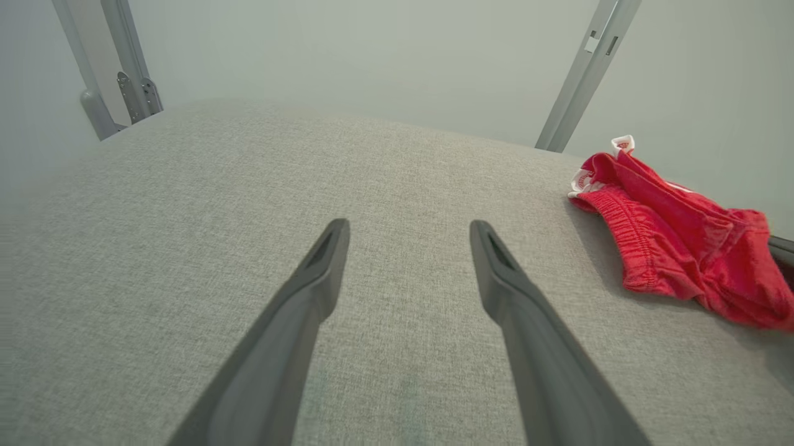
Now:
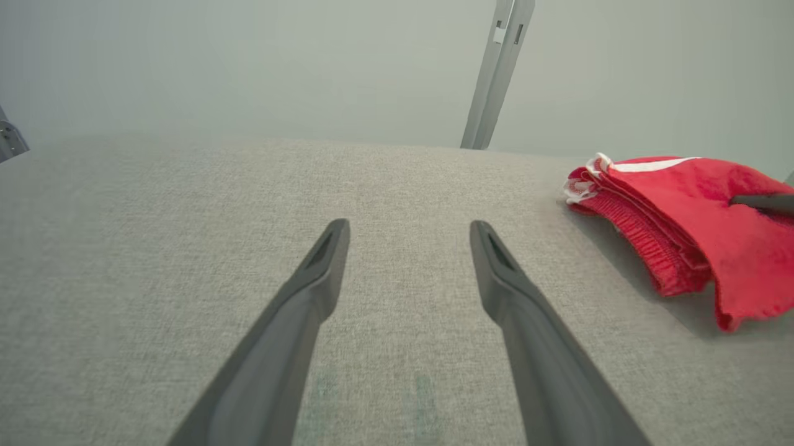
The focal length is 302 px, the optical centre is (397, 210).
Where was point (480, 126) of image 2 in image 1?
[557, 130]
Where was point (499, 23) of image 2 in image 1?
[593, 33]
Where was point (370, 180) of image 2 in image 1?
[460, 162]
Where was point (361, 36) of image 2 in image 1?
[456, 34]
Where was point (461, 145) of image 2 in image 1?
[534, 147]
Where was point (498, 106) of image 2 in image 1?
[579, 114]
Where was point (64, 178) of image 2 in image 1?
[222, 127]
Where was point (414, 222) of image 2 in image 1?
[498, 200]
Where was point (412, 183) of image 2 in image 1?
[497, 169]
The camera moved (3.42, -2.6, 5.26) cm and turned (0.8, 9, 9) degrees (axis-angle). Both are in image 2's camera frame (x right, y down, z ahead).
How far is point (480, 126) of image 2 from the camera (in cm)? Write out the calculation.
Same point in image 1: (557, 130)
Lens distortion: small
With the camera's turn undone = (557, 130) rotated by (-0.8, -9, -9) degrees = (487, 120)
Shift in x = 487 - 480 = 7 px, too small to triangulate
Estimated depth ~ 69.7 cm
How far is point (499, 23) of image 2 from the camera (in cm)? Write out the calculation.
Same point in image 1: (593, 33)
Lens distortion: small
With the camera's turn undone = (593, 33) rotated by (-0.8, -9, -9) degrees = (504, 29)
Shift in y = 29 - 23 = 6 px, too small to triangulate
Estimated depth ~ 57.3 cm
